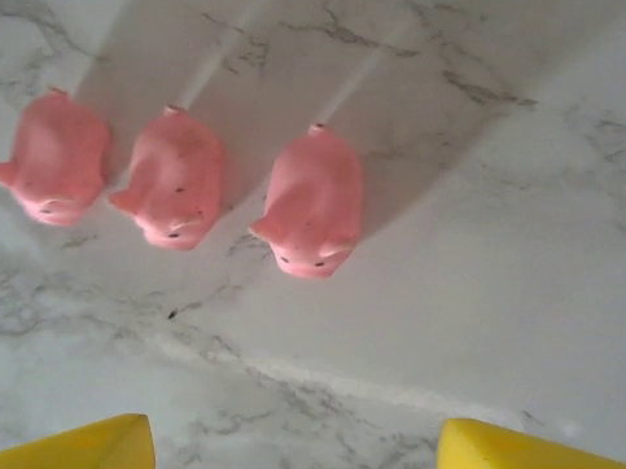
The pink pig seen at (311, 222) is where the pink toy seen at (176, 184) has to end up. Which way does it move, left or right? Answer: Right.
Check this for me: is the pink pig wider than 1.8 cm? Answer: Yes.
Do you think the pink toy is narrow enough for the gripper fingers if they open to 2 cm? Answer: No.
